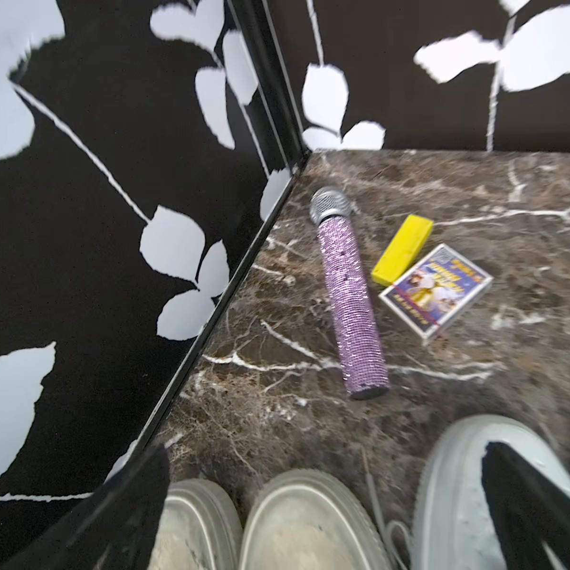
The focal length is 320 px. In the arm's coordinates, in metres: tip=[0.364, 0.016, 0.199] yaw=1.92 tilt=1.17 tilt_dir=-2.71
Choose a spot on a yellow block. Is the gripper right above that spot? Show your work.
Yellow block: at (411, 236)
Where the gripper would land: (368, 513)
Offset right in the picture ≈ 0.072 m
Offset up in the picture ≈ 0.237 m
Picture right, in the arm's axes = (cos(yaw), sin(yaw)) = (cos(1.92), sin(1.92)) = (-0.342, 0.940)
Picture up, in the arm's axes = (-sin(yaw), cos(yaw)) = (-0.940, -0.342)
Move = offset right × picture right + offset up × picture up = 0.072 × (-0.342, 0.940) + 0.237 × (-0.940, -0.342) = (-0.247, -0.013) m
New position = tip + move = (0.364, 0.016) + (-0.247, -0.013) = (0.117, 0.003) m
Distance to move = √((-0.247)² + (-0.013)²) = 0.247 m
Lined up (within 0.02 m)? 0.247 ≥ 0.02, so no
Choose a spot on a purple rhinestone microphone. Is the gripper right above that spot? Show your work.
Purple rhinestone microphone: at (329, 210)
Where the gripper would land: (368, 513)
Offset right in the picture ≈ -0.015 m
Offset up in the picture ≈ 0.266 m
Picture right, in the arm's axes = (cos(yaw), sin(yaw)) = (cos(1.92), sin(1.92)) = (-0.342, 0.940)
Picture up, in the arm's axes = (-sin(yaw), cos(yaw)) = (-0.940, -0.342)
Move = offset right × picture right + offset up × picture up = -0.015 × (-0.342, 0.940) + 0.266 × (-0.940, -0.342) = (-0.245, -0.105) m
New position = tip + move = (0.364, 0.016) + (-0.245, -0.105) = (0.119, -0.089) m
Distance to move = √((-0.245)² + (-0.105)²) = 0.267 m
Lined up (within 0.02 m)? 0.267 ≥ 0.02, so no
